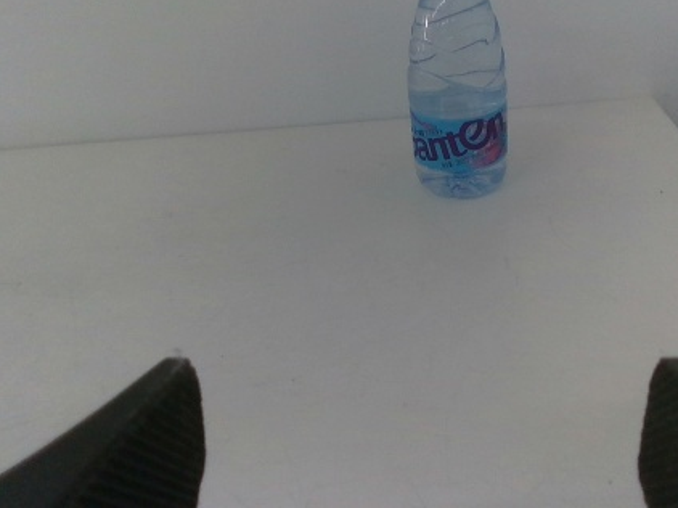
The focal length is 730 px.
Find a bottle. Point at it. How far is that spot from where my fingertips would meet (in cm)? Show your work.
Where the fingertips would meet: at (424, 411), depth ≈ 11.9 cm
Bottle: at (457, 57), depth ≈ 44.6 cm
Forward = object depth − fingertip depth = 44.6 − 11.9 = 32.7 cm
Right of the fingertips ≈ 3.8 cm
Down from the fingertips ≈ -13.0 cm
Distance = √(forward² + right² + down²) = √(32.7² + 3.8² + (-13.0)²) = 35.4 cm
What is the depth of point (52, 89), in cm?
62.6
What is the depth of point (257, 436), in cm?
33.0
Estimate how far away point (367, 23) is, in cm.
59.2
